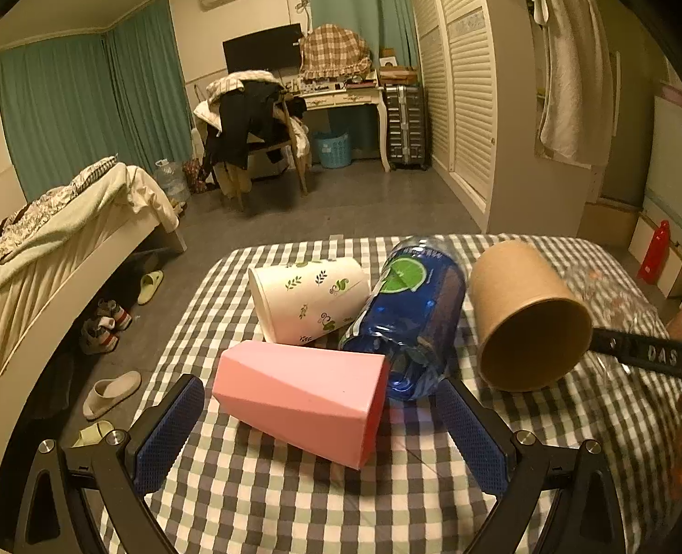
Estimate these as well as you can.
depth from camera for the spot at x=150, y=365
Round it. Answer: Approximately 83 cm.
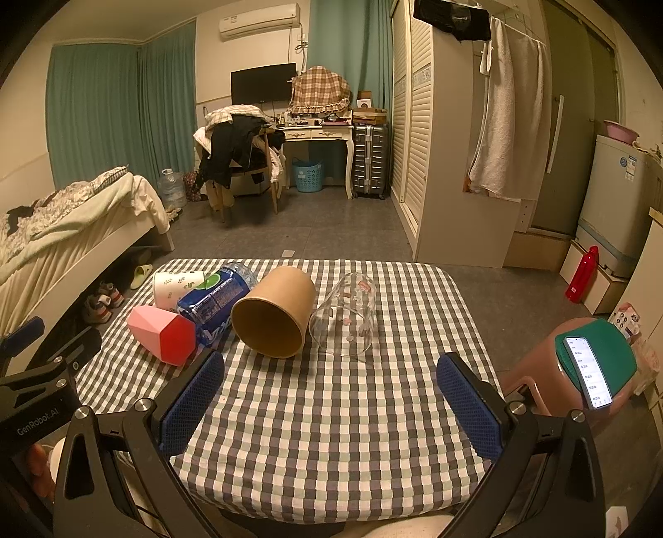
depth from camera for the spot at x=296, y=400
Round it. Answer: Approximately 24 cm.
